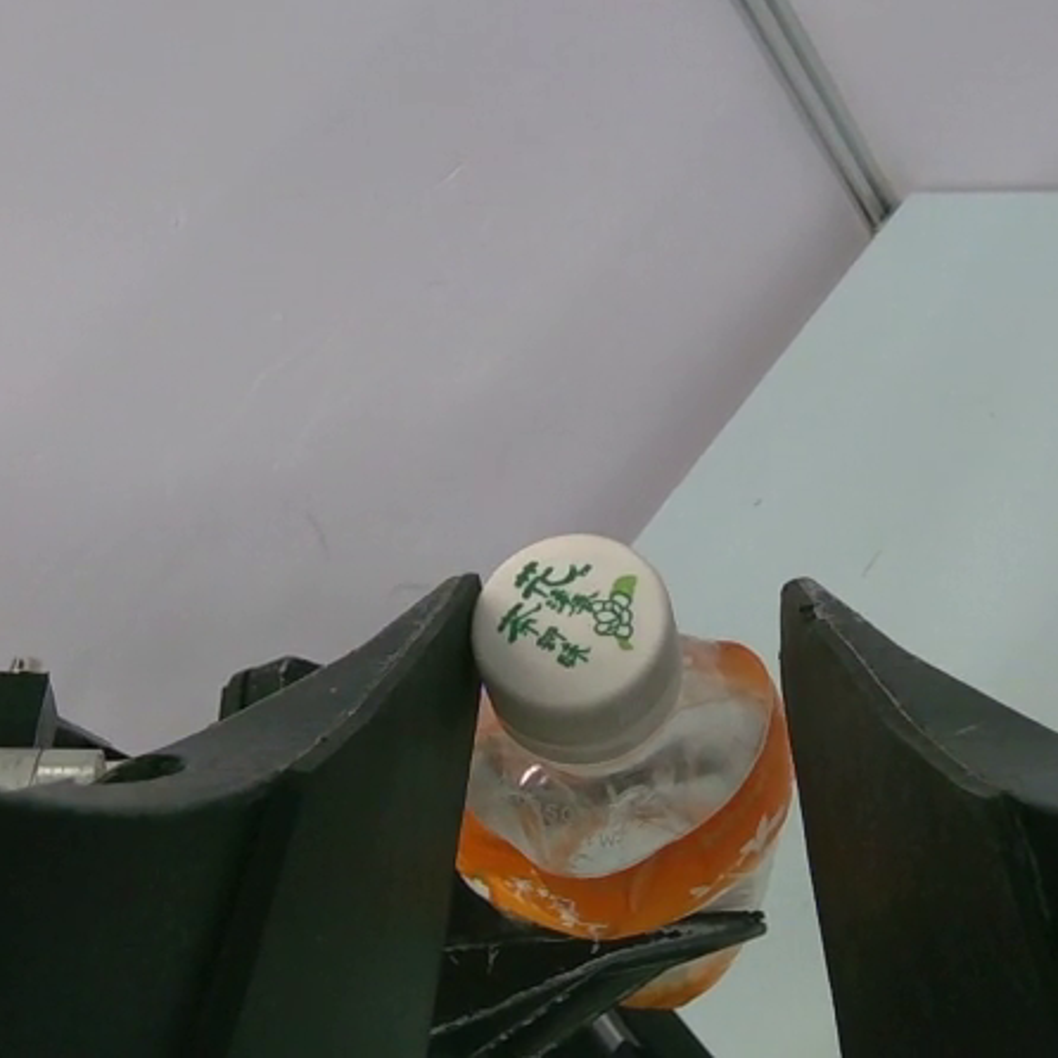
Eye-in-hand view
Going straight from the bottle at x=634, y=772 to the cap at x=575, y=636 covers 1.4 in.
To fit around the cap at x=575, y=636, the fingers should spread 1.1 in.
Along the camera's viewing axis, the cap at x=575, y=636 is 5.2 in out.
